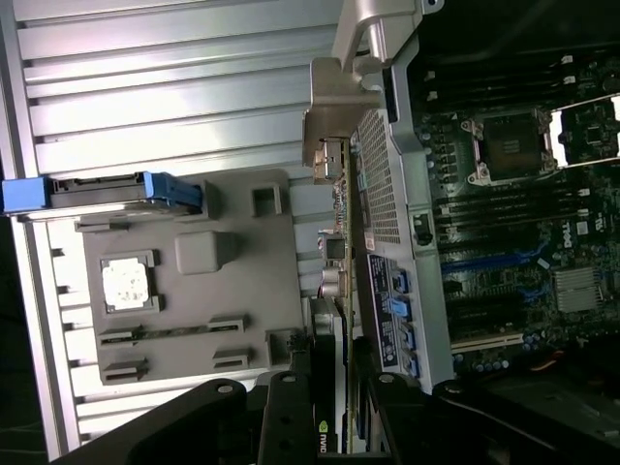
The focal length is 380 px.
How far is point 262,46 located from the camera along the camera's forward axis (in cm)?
40.3

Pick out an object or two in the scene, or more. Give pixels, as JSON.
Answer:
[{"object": "card", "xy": [325, 426]}]

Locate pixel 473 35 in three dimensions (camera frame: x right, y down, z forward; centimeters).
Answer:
(14.6, -17.9, 33.5)

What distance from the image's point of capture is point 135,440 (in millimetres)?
77

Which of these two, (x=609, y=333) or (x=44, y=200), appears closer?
(x=44, y=200)

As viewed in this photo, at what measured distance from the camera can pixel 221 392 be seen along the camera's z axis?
3.84 inches

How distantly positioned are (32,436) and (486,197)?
5.117ft

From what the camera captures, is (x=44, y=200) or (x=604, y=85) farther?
(x=604, y=85)

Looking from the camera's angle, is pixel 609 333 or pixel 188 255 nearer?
pixel 188 255

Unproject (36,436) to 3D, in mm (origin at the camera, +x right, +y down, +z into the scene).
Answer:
(-902, 659, 1249)

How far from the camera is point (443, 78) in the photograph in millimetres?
386

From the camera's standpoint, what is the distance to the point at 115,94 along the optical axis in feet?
1.315

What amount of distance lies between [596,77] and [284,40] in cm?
33.2

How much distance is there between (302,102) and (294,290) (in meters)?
0.200

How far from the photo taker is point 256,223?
1.324 feet

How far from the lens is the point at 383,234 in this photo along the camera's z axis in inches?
12.46

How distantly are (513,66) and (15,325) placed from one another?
1.518 metres

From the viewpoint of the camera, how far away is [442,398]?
3.84 inches
